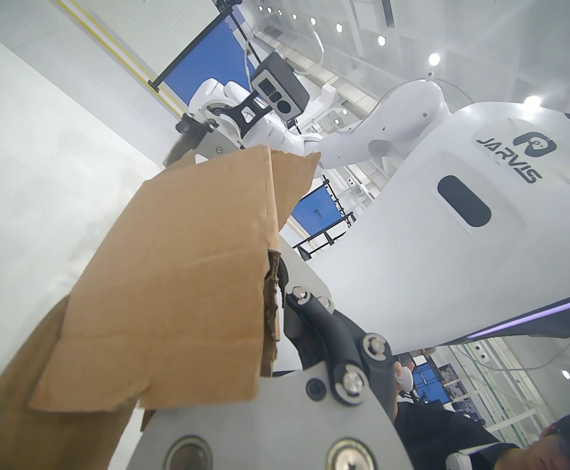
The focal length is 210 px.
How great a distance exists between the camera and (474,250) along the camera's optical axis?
20.6cm

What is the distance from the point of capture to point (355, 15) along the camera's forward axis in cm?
383.6

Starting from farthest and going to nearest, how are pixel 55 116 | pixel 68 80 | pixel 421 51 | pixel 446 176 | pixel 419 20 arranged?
pixel 421 51 > pixel 419 20 > pixel 68 80 > pixel 55 116 > pixel 446 176

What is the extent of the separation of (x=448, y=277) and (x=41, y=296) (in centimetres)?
46.1

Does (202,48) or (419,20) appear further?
(419,20)

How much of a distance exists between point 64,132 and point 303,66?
667.5 cm

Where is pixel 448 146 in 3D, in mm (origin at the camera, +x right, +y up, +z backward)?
(209, 110, -240)

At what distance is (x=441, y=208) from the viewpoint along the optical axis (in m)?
0.239

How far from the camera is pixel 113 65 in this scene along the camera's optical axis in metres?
1.914

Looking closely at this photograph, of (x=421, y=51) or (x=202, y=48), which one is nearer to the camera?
(x=202, y=48)

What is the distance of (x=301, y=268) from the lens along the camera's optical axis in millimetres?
100

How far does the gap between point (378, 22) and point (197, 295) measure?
18.579ft

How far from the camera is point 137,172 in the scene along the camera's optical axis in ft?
1.605

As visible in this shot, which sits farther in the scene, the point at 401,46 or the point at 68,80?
the point at 401,46

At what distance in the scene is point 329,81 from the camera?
5221 mm

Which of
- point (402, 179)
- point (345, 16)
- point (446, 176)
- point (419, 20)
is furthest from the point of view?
point (345, 16)

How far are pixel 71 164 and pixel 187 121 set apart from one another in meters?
0.281

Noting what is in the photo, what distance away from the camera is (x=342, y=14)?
156.64 inches

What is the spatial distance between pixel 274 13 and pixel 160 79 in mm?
4859

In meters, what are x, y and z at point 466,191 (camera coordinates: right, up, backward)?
(0.206, 0.051, -0.216)

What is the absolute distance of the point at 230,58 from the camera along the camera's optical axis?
7.533ft

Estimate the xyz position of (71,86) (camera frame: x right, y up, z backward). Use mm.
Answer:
(-1407, 1069, -1347)

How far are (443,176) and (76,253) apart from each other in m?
0.485
